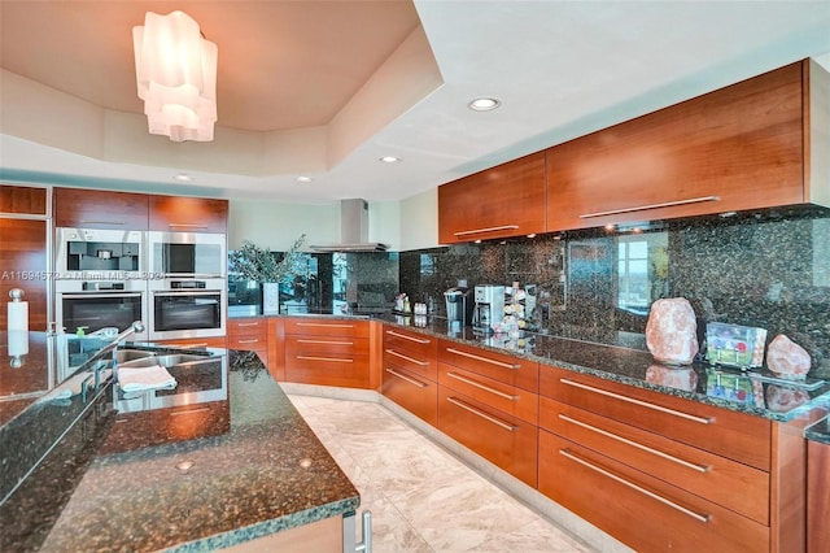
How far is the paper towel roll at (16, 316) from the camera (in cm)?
145.4
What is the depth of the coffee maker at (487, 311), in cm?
297.1
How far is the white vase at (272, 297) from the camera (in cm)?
417.2
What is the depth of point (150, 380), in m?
1.494
